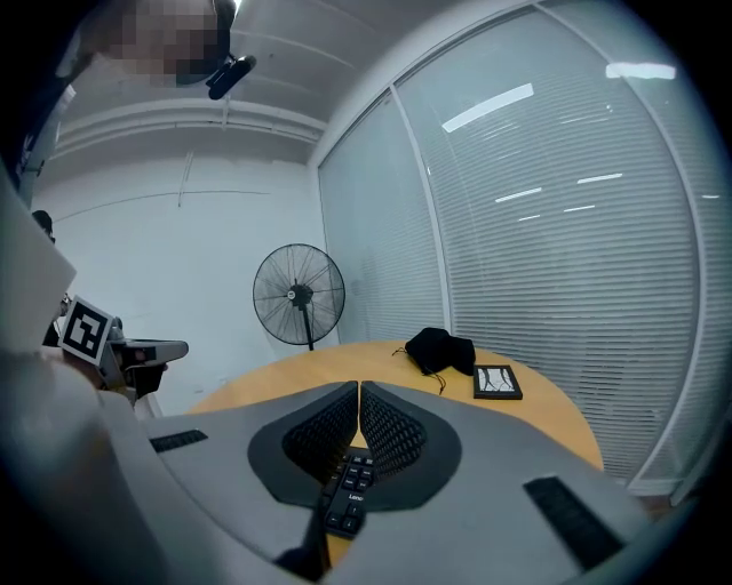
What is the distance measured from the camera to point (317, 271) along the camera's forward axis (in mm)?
1260

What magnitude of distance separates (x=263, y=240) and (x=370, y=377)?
59.70 inches

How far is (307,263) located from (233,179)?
1.230 metres

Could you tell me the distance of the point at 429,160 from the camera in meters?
0.710

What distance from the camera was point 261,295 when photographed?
1.155m

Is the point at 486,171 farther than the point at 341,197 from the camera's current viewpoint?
No

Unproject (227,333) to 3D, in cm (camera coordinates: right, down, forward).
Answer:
(-114.5, 32.2, 119.0)

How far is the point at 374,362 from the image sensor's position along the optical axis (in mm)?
600

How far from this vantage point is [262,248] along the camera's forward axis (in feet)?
4.621

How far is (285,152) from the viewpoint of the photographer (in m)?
1.588

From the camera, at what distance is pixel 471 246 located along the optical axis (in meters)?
0.645

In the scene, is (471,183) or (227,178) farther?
(227,178)

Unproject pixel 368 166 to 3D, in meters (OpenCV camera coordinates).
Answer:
(0.021, -0.877, 1.029)

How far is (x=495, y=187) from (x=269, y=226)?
170.9 cm

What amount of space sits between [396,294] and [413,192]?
573mm

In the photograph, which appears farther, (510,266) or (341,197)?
(341,197)

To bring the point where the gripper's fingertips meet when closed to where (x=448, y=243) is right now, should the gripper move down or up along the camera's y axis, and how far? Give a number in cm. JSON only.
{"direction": "up", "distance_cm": 28.0}

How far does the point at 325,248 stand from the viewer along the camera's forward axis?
1.585 metres

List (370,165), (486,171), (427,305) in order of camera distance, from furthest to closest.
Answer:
(370,165) > (427,305) > (486,171)

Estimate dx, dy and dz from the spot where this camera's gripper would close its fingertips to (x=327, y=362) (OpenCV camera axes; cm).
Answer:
(-14.3, 21.8, 54.2)

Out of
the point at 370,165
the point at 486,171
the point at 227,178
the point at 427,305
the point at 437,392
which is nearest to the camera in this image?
the point at 437,392

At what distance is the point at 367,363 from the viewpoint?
0.601m

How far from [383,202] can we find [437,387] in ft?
3.263

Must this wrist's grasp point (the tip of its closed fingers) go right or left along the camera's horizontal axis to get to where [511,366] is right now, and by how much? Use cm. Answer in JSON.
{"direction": "right", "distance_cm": 44.5}

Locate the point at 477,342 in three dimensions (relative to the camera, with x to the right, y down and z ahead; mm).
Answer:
(487, 210, 667)

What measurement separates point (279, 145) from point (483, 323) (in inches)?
101.65

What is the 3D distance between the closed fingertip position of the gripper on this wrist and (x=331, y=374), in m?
0.505
